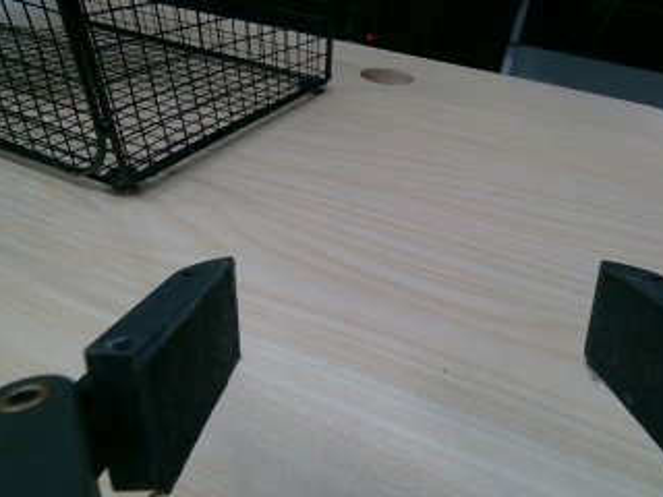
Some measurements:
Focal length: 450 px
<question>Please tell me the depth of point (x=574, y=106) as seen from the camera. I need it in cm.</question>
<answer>37.3 centimeters</answer>
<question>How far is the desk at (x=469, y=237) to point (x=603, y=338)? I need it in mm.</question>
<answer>131 millimeters</answer>
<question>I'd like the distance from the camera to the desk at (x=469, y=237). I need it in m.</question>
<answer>0.216 meters</answer>
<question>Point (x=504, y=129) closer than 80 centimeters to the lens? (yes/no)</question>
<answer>Yes</answer>
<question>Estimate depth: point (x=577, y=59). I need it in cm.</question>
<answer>171.5 centimeters</answer>
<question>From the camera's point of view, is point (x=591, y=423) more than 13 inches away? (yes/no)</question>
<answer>No</answer>
